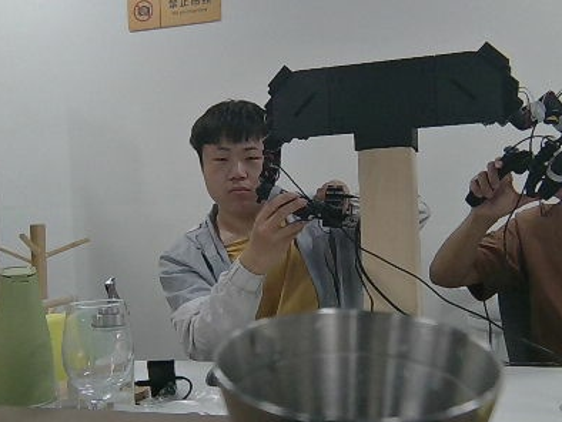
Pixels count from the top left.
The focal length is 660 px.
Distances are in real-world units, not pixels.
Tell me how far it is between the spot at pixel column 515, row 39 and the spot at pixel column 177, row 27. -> 1.26 metres.
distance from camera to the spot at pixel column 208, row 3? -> 2.58 metres.
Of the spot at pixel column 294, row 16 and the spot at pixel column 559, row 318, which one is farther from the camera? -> The spot at pixel column 294, row 16.
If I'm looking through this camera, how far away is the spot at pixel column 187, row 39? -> 2.61 metres.
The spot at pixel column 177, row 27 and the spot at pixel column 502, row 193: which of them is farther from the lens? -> The spot at pixel column 177, row 27.
